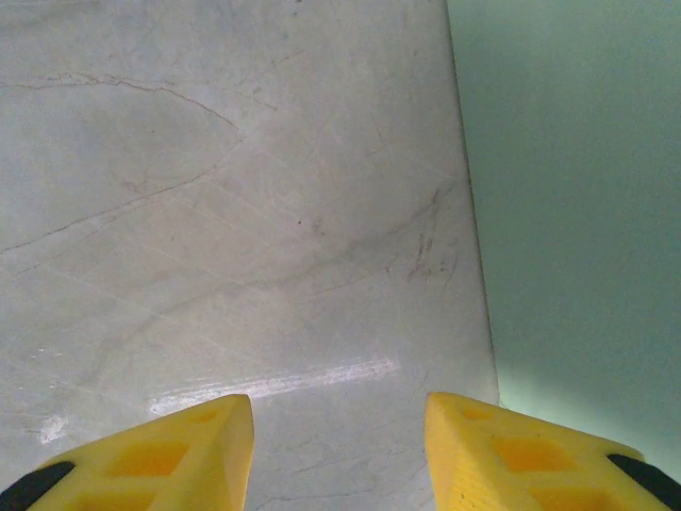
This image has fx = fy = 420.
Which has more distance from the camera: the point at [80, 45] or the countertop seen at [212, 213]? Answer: The countertop seen at [212, 213] is further away.
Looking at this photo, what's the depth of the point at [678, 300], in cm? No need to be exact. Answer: 12 centimeters or so.
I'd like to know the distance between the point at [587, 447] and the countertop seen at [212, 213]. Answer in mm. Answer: Around 140 millimeters, point to point.
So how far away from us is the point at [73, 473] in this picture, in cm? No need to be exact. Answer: That's 6 centimeters.
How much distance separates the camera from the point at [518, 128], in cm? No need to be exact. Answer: Looks like 16 centimeters.
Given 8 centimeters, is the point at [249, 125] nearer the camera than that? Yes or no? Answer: no
